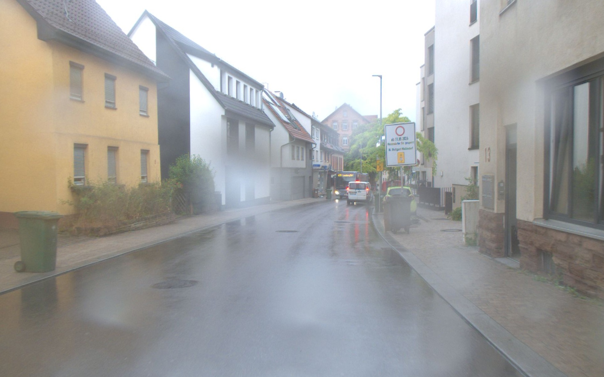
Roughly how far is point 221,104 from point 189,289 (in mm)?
24134

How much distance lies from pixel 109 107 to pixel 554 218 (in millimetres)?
15226

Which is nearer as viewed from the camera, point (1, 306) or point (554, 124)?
point (554, 124)

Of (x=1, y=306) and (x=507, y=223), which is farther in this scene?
(x=1, y=306)

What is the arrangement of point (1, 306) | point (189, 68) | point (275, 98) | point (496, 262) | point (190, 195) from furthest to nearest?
point (275, 98) → point (189, 68) → point (190, 195) → point (1, 306) → point (496, 262)

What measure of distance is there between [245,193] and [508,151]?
26.4 m

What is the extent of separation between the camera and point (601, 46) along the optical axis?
7009mm

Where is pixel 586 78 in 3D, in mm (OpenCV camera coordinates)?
(4159, -1527, 7831)

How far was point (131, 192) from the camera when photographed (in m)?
19.1

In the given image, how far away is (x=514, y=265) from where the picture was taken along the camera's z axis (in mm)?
9885

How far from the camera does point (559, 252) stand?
27.5ft

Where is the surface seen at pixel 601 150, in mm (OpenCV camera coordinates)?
(4105, -502, 7349)

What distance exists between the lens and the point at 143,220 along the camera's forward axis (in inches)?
766

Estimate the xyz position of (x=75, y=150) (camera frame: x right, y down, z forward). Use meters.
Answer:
(-7.08, -1.15, 16.96)

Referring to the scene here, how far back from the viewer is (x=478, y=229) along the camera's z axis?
44.8 ft

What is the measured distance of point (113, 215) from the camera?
1744cm

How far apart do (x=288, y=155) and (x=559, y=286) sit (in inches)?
1693

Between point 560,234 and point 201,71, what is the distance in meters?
27.2

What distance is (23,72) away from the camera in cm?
1611

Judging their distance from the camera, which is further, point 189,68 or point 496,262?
point 189,68

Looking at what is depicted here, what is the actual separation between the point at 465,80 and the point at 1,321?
25612mm

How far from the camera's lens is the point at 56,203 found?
52.6 feet

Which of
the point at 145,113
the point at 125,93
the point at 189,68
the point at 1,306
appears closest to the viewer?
the point at 1,306
